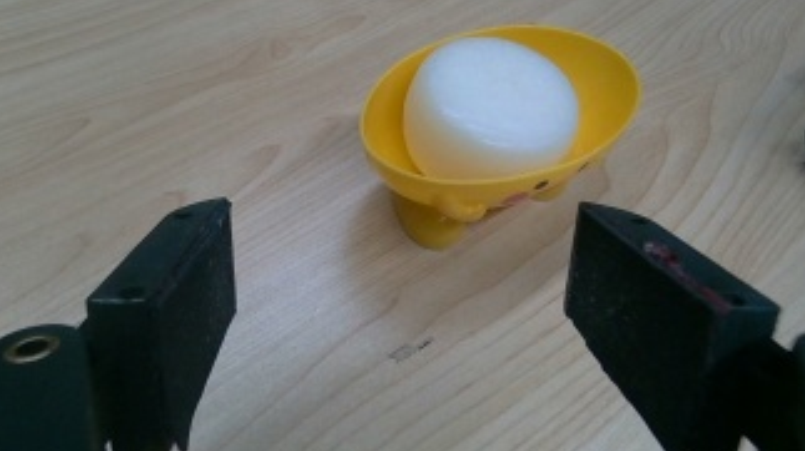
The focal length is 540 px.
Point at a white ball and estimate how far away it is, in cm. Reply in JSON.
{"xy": [489, 105], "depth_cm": 19.7}
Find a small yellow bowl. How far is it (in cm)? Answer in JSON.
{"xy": [439, 203], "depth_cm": 19.9}
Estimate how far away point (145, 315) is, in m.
0.067
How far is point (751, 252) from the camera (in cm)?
25.1
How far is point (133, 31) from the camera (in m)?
0.297
